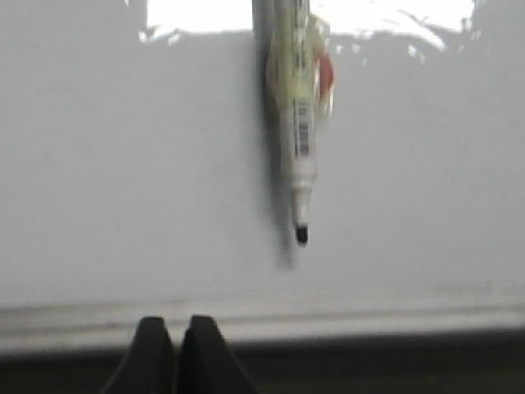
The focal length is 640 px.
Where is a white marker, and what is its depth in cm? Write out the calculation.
Location: (300, 73)
Edges: (268, 83), (332, 73)
Size in pixels = √((332 - 268)² + (83 - 73)²) = 65 px
Real size ≈ 3.0 cm
Distance = focal length × real size / size in pixels = 640 × 3.0 / 65 = 29.5 cm
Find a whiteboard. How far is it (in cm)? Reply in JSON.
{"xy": [12, 102], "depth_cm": 28.8}
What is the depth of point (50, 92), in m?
0.29
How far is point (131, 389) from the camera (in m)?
0.09
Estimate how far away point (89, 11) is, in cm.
30.0
